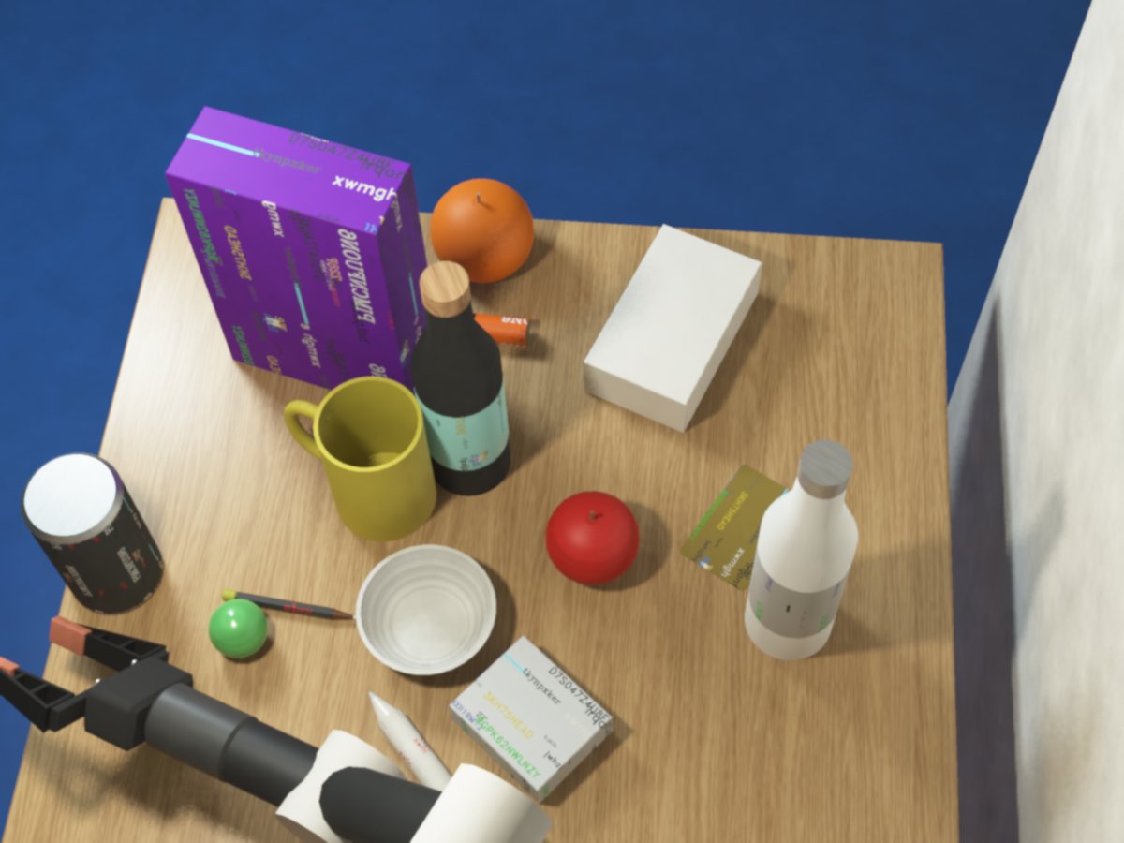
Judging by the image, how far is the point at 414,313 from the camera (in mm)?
1186

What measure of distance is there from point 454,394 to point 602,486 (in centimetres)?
17.2

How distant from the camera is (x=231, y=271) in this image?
1163 mm

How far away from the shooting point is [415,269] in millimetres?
1157

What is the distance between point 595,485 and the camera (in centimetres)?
122.4

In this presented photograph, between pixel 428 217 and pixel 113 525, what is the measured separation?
38.7 cm

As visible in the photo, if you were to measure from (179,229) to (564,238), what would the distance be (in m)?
0.305

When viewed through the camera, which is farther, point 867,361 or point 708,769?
point 867,361

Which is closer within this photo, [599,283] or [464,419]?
[464,419]

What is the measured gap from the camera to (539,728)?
3.629ft

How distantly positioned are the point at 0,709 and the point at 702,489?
3.134 ft

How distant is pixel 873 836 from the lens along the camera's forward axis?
109.5 cm

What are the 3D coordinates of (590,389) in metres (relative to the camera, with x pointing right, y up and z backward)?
(0.021, 0.024, -1.255)

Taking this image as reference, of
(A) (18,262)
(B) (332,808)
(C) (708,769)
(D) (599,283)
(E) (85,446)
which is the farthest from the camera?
(A) (18,262)

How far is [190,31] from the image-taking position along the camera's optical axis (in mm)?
2281

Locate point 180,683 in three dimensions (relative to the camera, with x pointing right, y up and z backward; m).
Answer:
(-0.232, -0.159, -1.031)

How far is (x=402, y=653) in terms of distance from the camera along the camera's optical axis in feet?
3.795
